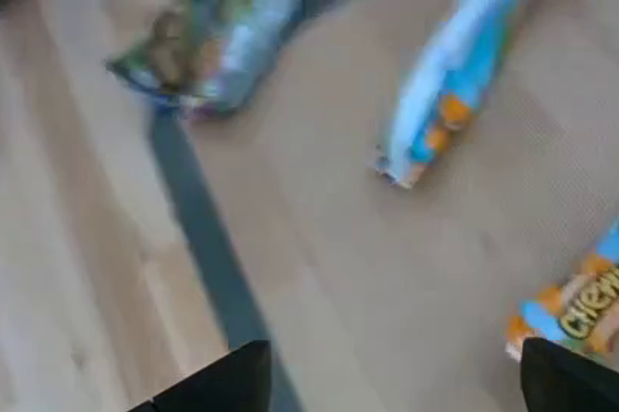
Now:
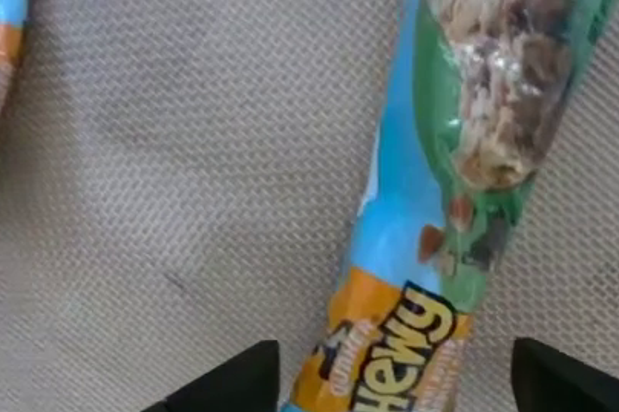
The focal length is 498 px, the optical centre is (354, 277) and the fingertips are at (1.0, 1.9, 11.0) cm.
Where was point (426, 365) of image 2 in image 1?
[616, 299]
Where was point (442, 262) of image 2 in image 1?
out of view
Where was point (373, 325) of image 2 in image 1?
[595, 273]
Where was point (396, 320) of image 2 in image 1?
[610, 273]
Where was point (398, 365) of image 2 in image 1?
[601, 293]
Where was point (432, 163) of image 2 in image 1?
out of view
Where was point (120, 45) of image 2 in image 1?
[510, 131]
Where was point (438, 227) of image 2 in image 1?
out of view
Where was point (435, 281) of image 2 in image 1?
out of view
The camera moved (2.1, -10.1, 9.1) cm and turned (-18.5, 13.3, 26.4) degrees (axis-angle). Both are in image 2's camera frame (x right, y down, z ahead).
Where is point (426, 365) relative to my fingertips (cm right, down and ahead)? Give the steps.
Match in image 1: (616, 299)
Lens distortion: small
Corrected for the turn = (616, 299) rotated by (18.5, -13.3, -26.4) degrees = (445, 51)
Disparity in y = 51 − 365 = -314 px
Pixels from centre = 51 − 277 = -226 px
Depth = (focal length × move down − pixels from centre × move ahead) / disparity = (498 × (-10.1) − (-226) × 9.1) / (-314) = (-5029.8 − (-2056.6)) / (-314) = -2973.2 / (-314) = 9.5 cm
Right of the camera = (x − centre x) × depth / focal length = (426 − 354) × 9.5 / 498 = 1.4 cm
Down from the camera = (y − centre y) × depth / focal length = (365 − 277) × 9.5 / 498 = 1.7 cm
From the fingertips = (right, down, depth) − fingertips = (1.4, 1.7, 9.5) − (1.0, 1.9, 11.0) = (0.4, -0.2, -1.5) cm
Between the fingers? yes
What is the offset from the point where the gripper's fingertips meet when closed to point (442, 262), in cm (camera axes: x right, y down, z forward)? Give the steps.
Match in image 1: out of view, so can't triangulate
Depth by eye ≈ 9.2 cm
Right of the camera = (x − centre x) × depth / focal length = (442 − 354) × 9.2 / 498 = 1.6 cm
Down from the camera = (y − centre y) × depth / focal length = (262 − 277) × 9.2 / 498 = -0.3 cm
From the fingertips = (right, down, depth) − fingertips = (1.6, -0.3, 9.2) − (1.0, 1.9, 11.0) = (0.6, -2.2, -1.8) cm
Between the fingers? no
